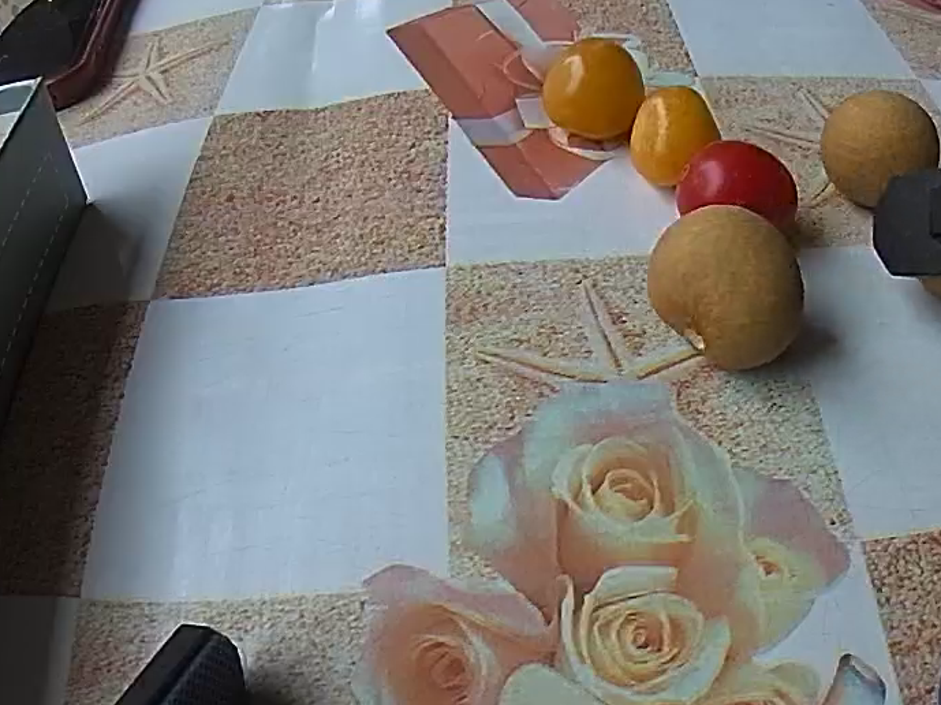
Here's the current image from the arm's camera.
### Would choosing the phone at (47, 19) be an error if the request was for whichever of the phone and the orange fruit at (593, 88) is further left in the image? Format: JSON
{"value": "no"}

### Which image direction, right or left, takes a centred tool toward the phone? Format: JSON
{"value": "left"}

### If something moved straight from the lens to each object at the same pace, which trip, to the phone or the brown fruit at (721, 267), would be quicker? Format: JSON
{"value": "the brown fruit"}

### Towing the brown fruit at (721, 267) and the phone away from the lens together, is the phone the trailing one? Format: JSON
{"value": "no"}

